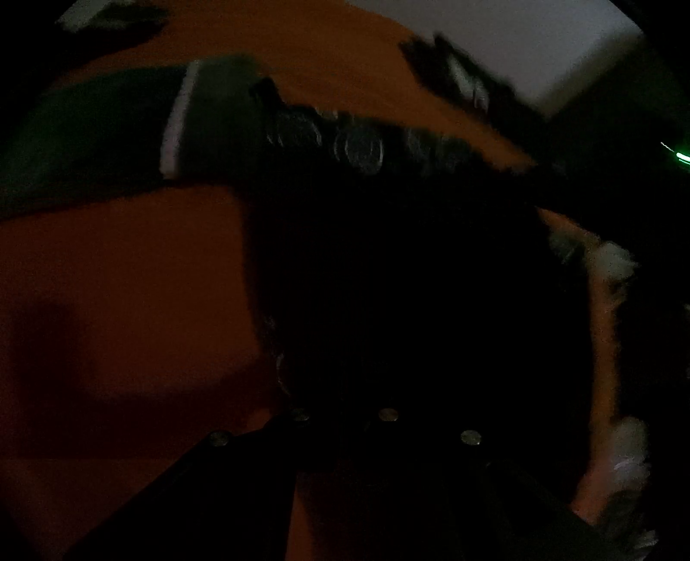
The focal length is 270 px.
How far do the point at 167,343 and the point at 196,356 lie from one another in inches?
0.72

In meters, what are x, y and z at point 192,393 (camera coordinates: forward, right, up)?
(0.121, -0.082, -0.056)

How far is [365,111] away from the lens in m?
0.233

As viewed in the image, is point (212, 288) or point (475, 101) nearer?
point (212, 288)

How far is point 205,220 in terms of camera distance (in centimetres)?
14.9

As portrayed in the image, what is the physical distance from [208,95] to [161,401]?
0.230 meters

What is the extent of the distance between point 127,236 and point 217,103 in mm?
128

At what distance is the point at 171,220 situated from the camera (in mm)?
140

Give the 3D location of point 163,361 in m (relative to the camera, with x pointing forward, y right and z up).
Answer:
(0.119, -0.099, -0.039)

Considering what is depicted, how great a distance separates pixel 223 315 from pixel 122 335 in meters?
0.066

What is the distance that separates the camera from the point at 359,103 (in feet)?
0.771

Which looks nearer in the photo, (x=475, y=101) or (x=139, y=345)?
(x=139, y=345)

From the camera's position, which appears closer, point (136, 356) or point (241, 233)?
point (136, 356)

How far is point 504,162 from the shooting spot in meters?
0.338

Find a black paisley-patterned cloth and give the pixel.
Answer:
[388,259]

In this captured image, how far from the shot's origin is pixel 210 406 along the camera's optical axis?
12.3 cm

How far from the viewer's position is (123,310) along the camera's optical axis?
116 millimetres

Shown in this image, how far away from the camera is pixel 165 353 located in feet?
0.397
